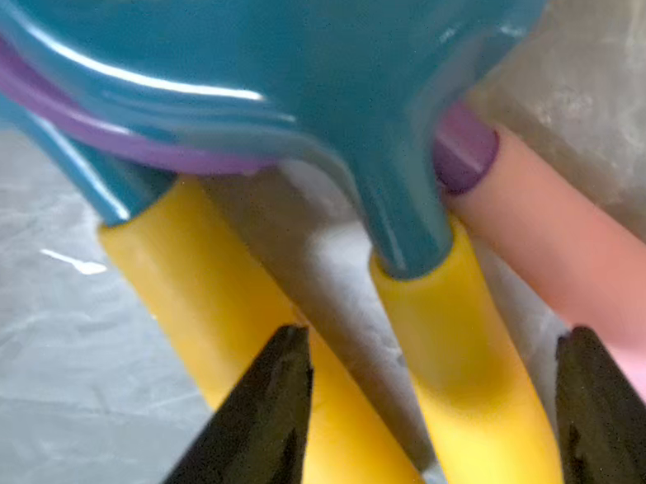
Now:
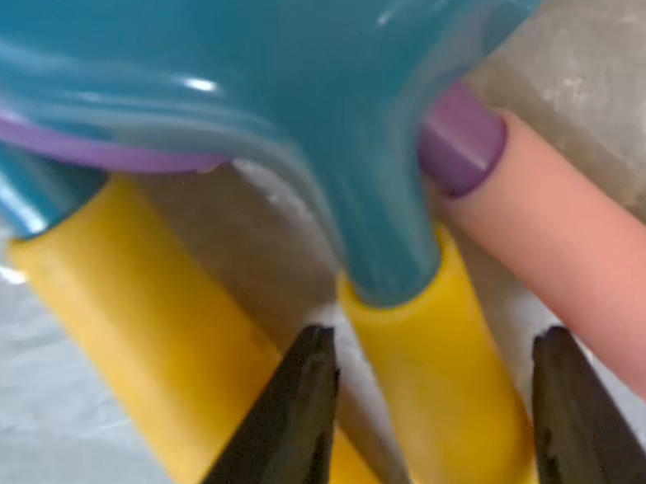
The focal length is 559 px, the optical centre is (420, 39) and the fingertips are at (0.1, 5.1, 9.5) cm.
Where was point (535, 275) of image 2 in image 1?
[522, 261]
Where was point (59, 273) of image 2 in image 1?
[141, 254]
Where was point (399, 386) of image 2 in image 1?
[416, 343]
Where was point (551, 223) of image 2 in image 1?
[536, 219]
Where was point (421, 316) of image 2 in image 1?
[437, 287]
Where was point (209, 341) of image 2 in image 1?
[258, 318]
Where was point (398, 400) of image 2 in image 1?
[416, 356]
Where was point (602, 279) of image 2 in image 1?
[581, 268]
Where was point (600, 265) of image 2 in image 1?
[579, 256]
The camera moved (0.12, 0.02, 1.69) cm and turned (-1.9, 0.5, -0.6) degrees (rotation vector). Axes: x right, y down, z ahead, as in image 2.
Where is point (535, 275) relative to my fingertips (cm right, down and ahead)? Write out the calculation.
In image 1: (522, 261)
Lens distortion: small
Corrected for the turn = (522, 261) rotated by (1.9, -0.5, 0.6) degrees = (514, 241)
Disparity in y = 241 - 275 = -34 px
Pixels from centre = 241 - 39 = 202 px
Depth = (focal length * move down - pixels from centre * move ahead) / disparity = (559 * 0.02 - 202 * 1.69) / (-34) = (11.18 - 341.38) / (-34) = -330.2 / (-34) = 9.7 cm
Right of the camera ~ 2.0 cm
Down from the camera ~ 3.8 cm
From the fingertips = (right, down, depth) - fingertips = (2.0, 3.8, 9.7) - (0.1, 5.1, 9.5) = (1.9, -1.3, 0.2) cm
Between the fingers? maybe
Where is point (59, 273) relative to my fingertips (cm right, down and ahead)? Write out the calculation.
In image 1: (141, 254)
Lens distortion: small
Corrected for the turn = (141, 254) rotated by (1.9, -0.5, 0.6) degrees = (136, 231)
Disparity in x = 136 - 59 = 77 px
Pixels from centre = 136 - 420 = -284 px
Depth = (focal length * move right - pixels from centre * move ahead) / disparity = (559 * 0.12 - (-284) * 1.69) / 77 = (67.08 - (-479.96)) / 77 = 547.04 / 77 = 7.1 cm
Right of the camera ~ -4.6 cm
Down from the camera ~ 2.8 cm
From the fingertips = (right, down, depth) - fingertips = (-4.6, 2.8, 7.1) - (0.1, 5.1, 9.5) = (-4.7, -2.3, -2.4) cm
Between the fingers? no
